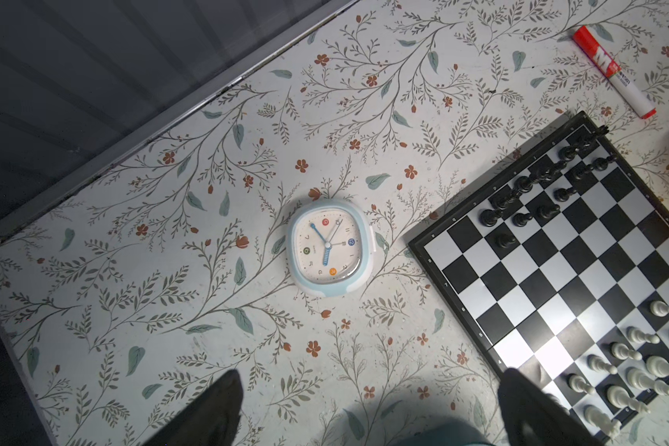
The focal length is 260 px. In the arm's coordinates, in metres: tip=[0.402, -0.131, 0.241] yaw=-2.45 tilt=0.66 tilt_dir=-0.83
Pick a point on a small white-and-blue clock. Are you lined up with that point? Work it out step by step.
Small white-and-blue clock: at (327, 246)
Spot straight below the gripper: (374, 319)
Gap right in the image ≈ -0.052 m
Gap up in the image ≈ 0.077 m
Image right, in the arm's axes = (cos(yaw), sin(yaw)) = (cos(-2.45), sin(-2.45)) = (-0.770, -0.638)
Image up, in the arm's axes = (-sin(yaw), cos(yaw)) = (0.638, -0.770)
Move = gap right · image right + gap up · image up = -0.052 · (-0.770, -0.638) + 0.077 · (0.638, -0.770) = (0.089, -0.026) m
New position = tip + move = (0.402, -0.131) + (0.089, -0.026) = (0.491, -0.157) m
Length of the move = √(0.089² + (-0.026)²) = 0.093 m
Lined up (within 0.02 m)? 0.093 ≥ 0.02, so no
